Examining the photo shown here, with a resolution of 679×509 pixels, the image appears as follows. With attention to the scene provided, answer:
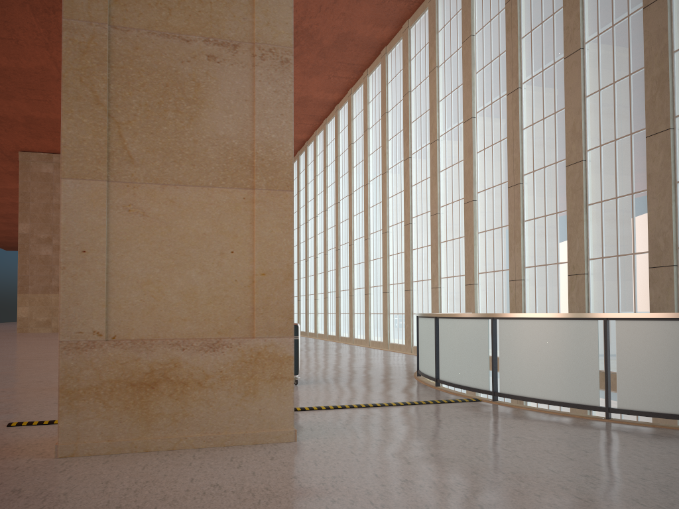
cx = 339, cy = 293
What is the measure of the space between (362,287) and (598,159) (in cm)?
2207

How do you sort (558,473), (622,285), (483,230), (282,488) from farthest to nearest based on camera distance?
1. (483,230)
2. (622,285)
3. (558,473)
4. (282,488)

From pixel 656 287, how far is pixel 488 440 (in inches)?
383

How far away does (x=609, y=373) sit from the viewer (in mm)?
9686

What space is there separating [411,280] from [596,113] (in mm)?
14368

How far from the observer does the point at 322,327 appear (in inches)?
1897

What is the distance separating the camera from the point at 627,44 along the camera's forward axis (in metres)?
16.5

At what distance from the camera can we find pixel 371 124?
37.0 metres

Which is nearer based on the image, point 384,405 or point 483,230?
point 384,405

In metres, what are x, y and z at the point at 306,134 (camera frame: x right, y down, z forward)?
(-2.87, -13.82, 51.28)

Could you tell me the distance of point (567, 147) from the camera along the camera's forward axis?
1878 centimetres

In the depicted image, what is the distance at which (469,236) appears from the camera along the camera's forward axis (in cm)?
2474

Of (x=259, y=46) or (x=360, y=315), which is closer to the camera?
(x=259, y=46)

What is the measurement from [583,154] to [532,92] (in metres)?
3.98

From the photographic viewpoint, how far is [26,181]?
56.2 metres

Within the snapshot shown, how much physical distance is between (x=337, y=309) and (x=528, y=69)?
25.2 m

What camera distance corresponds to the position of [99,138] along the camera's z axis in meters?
7.60

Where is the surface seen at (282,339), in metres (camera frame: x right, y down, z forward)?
(-0.80, 0.65, 8.20)

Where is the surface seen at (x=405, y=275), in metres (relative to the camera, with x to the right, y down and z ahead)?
(3.52, -0.94, 31.30)

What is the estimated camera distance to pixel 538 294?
67.1 ft

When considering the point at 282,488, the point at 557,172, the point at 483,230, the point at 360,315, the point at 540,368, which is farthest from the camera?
the point at 360,315

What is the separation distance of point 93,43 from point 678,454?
9.11 metres

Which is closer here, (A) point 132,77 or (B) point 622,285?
(A) point 132,77
